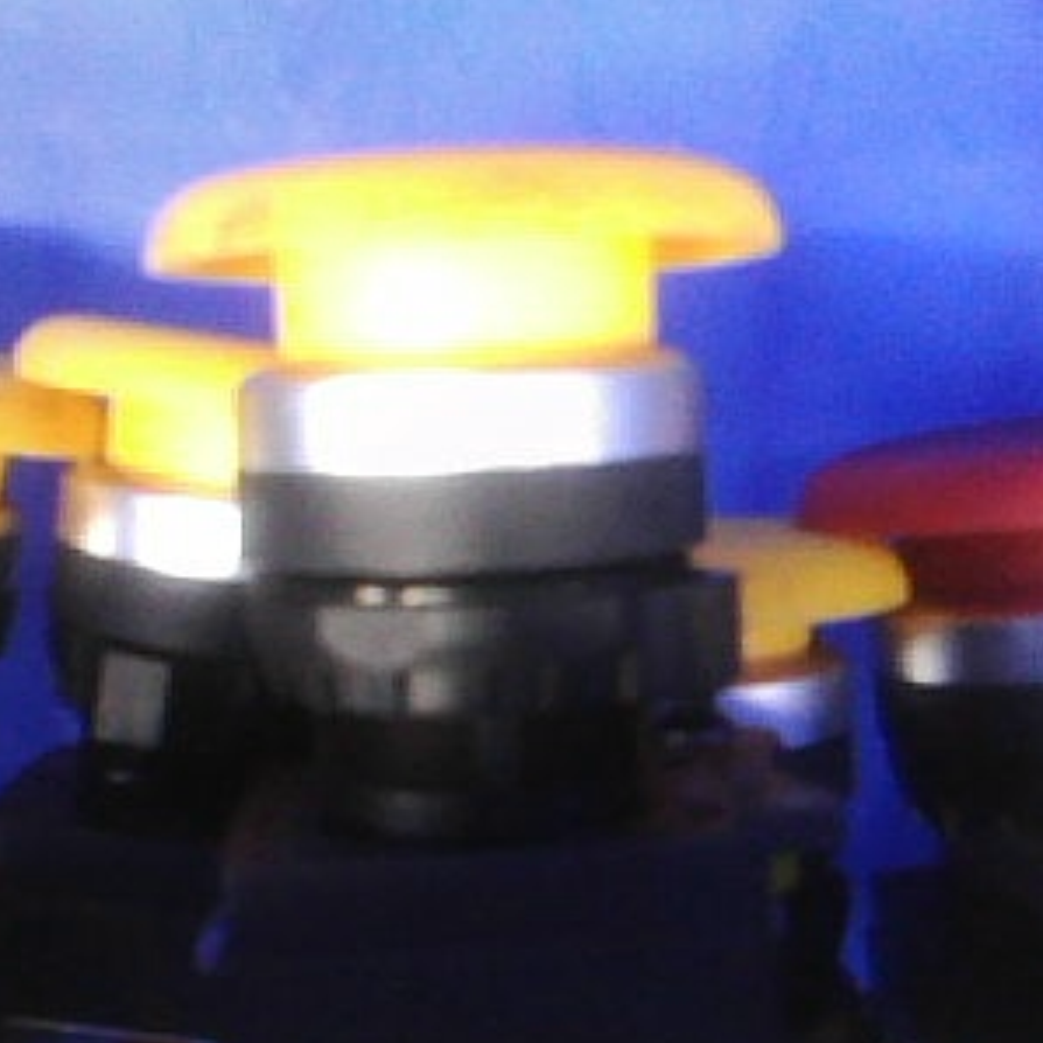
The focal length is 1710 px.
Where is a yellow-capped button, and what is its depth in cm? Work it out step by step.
Location: (481, 253)
Edge pixels: (148, 257), (750, 257)
Size in pixels = 750 − 148 = 602 px
Actual size ≈ 3.6 cm
Distance from the camera = focal length × actual size / size in pixels = 1710 × 3.6 / 602 = 10.2 cm
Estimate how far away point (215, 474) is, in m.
0.128
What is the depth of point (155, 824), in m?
0.128
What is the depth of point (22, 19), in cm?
15.5
